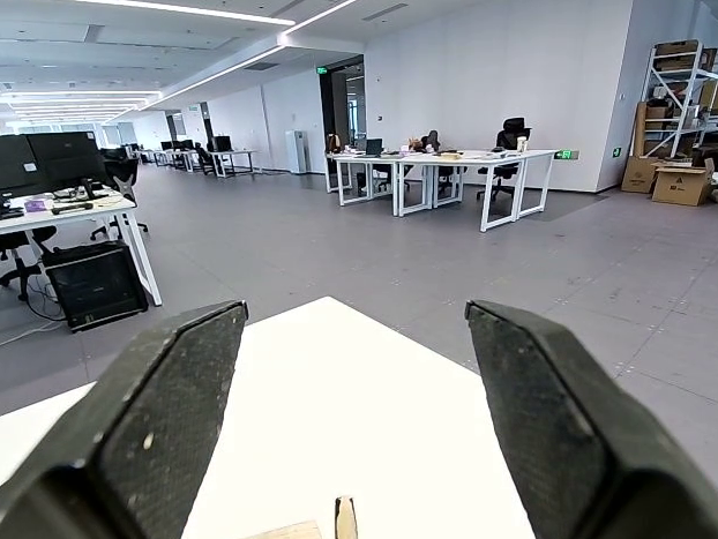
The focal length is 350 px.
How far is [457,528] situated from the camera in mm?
316

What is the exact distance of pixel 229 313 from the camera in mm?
91

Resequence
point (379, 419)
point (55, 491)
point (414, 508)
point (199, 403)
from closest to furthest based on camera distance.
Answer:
1. point (55, 491)
2. point (199, 403)
3. point (414, 508)
4. point (379, 419)

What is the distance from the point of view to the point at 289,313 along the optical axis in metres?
0.728

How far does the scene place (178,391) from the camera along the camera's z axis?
0.216 ft

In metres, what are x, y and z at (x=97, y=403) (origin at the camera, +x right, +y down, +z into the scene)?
(-0.041, 0.021, 0.054)

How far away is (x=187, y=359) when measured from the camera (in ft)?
0.230

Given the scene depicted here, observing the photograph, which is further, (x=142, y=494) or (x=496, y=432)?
(x=496, y=432)

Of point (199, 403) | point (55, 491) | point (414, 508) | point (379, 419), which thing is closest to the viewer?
point (55, 491)

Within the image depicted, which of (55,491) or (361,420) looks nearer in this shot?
(55,491)

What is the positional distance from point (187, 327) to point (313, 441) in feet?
1.311

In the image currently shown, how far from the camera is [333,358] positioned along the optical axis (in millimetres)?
577

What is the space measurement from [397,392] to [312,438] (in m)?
0.135

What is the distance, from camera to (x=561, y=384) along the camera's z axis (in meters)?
0.060

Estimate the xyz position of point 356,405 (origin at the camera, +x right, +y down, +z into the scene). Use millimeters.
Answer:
(-4, 188, 473)

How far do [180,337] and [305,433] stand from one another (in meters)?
0.412

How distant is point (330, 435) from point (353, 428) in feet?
0.099

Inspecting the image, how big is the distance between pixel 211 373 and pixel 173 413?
16mm

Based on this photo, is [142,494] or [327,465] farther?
[327,465]

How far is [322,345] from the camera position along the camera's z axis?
0.612 m

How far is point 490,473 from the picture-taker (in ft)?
1.196

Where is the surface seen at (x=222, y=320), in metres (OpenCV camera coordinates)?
(-0.034, 0.013, 0.086)

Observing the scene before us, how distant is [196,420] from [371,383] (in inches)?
18.29
